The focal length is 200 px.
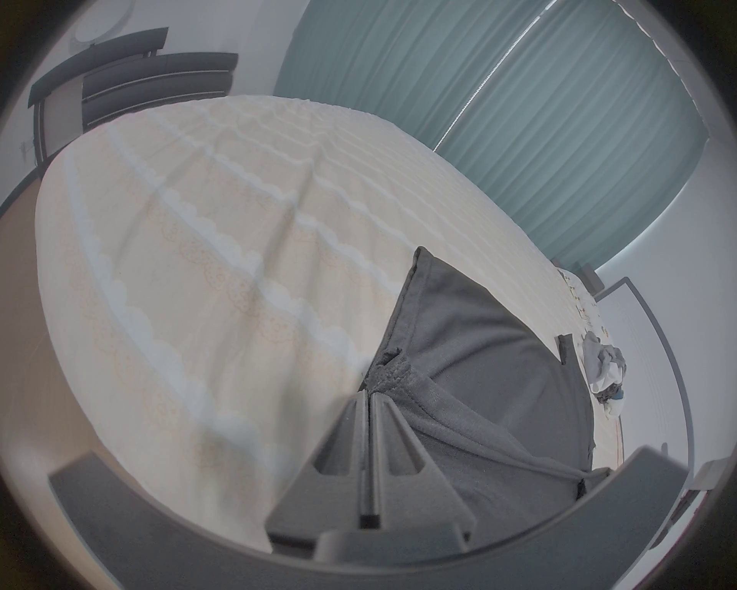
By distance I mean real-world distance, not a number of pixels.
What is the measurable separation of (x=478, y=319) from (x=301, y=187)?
23.4 cm

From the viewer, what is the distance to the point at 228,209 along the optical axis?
0.134 m

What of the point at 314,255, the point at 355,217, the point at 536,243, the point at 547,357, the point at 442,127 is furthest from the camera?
the point at 536,243

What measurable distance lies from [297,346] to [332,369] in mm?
25

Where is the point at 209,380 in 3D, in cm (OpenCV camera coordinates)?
(-8.0, 4.2, 7.9)

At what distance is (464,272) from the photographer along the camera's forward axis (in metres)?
0.261

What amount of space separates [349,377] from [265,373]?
0.049 metres

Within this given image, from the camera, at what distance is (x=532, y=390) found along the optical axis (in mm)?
189

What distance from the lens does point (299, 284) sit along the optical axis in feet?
0.440

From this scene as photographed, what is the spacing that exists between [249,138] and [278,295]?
259 mm

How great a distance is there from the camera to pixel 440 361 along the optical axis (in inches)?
5.67

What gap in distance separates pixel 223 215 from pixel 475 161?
1.685 meters

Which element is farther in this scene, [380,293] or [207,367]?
[380,293]

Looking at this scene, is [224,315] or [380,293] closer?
[224,315]

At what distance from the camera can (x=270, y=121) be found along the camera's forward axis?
27.3cm

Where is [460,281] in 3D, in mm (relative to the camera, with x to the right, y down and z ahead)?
(103, -15, 210)

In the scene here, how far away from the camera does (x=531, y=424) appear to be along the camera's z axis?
0.161m

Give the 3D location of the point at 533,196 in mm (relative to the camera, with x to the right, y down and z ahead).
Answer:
(1275, -764, 1158)

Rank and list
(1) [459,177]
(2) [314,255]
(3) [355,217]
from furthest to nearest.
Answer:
(1) [459,177]
(3) [355,217]
(2) [314,255]

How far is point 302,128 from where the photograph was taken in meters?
0.307

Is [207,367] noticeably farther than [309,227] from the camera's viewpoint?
No

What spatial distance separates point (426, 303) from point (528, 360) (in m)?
0.187

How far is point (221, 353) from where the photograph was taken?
3.49 inches
